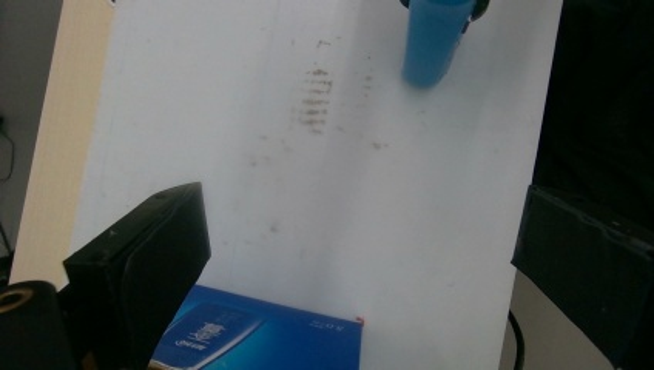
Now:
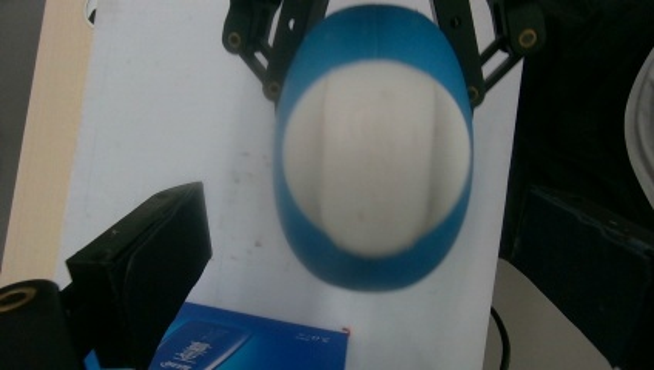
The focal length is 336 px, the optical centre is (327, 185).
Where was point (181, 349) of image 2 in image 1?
[195, 329]
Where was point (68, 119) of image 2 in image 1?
[86, 98]
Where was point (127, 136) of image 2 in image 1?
[144, 116]
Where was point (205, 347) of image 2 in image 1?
[219, 329]
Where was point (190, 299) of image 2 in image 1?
[201, 284]
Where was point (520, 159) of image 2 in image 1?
[543, 154]
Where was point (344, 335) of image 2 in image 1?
[358, 325]
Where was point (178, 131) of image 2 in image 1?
[195, 113]
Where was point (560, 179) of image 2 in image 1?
[585, 175]
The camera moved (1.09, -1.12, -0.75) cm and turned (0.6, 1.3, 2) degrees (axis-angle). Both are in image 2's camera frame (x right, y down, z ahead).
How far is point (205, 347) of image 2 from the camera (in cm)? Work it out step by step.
Match in image 1: (219, 329)
Lens distortion: small
Corrected for the turn = (219, 329) rotated by (-0.6, -1.3, -2) degrees = (215, 338)
Disparity in x = 215 - 205 = 10 px
Pixels from centre = 215 - 327 = -112 px
Depth = (focal length · move right - pixels from centre · move ahead) / disparity = (336 · 1.09 - (-112) · (-0.75)) / 10 = (366.24 - 84) / 10 = 282.24 / 10 = 28.2 cm
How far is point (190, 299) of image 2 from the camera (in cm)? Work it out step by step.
Match in image 1: (201, 284)
Lens distortion: small
Corrected for the turn = (201, 284) rotated by (-0.6, -1.3, -2) degrees = (195, 293)
Disparity in y = 293 - 299 = -6 px, too small to triangulate
Estimated depth ≈ 38.1 cm
